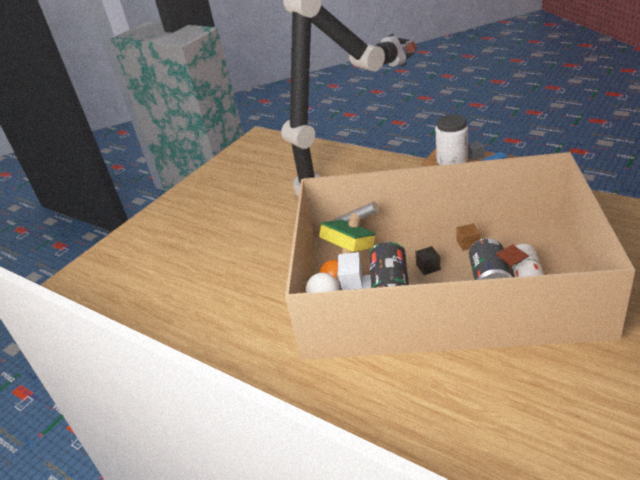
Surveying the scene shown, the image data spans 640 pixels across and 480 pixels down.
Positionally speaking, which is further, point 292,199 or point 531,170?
point 292,199

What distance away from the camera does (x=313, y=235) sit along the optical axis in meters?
1.504

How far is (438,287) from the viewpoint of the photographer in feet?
3.525

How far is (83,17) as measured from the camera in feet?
12.596

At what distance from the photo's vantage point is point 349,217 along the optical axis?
4.623ft

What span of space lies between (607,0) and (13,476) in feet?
14.307

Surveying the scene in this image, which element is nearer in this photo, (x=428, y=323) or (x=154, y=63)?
(x=428, y=323)

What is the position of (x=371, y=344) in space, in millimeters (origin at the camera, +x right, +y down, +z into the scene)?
(98, 200, 1171)

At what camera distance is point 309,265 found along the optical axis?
1396 millimetres

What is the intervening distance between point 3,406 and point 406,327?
73.50 inches

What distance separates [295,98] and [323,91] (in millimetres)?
2757

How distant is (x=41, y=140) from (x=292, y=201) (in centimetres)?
192.4

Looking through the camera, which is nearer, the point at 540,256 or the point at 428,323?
the point at 428,323

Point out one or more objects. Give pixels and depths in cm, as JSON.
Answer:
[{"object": "cube", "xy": [467, 236], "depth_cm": 136.8}]

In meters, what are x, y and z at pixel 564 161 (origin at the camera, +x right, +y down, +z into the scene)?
(0.541, -0.174, 1.354)

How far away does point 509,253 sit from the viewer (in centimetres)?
124.7

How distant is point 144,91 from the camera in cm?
228.3

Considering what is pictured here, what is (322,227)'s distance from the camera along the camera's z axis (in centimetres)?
137.1
